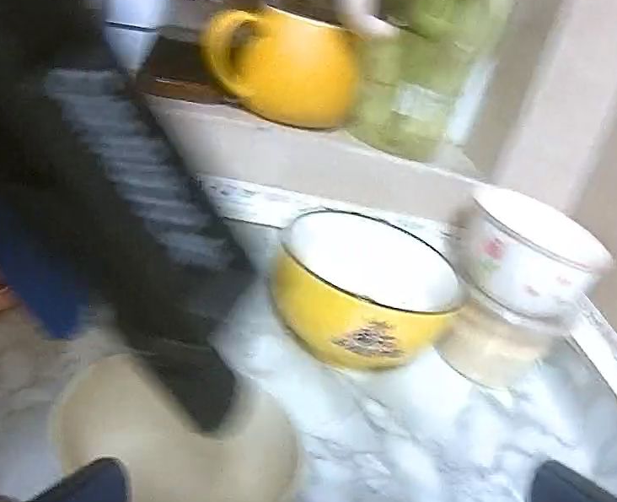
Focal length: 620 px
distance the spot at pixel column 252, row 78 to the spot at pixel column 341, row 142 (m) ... 0.082
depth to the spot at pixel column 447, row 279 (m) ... 0.435
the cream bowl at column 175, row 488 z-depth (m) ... 0.292
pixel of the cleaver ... no cleaver visible
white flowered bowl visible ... true
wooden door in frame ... false
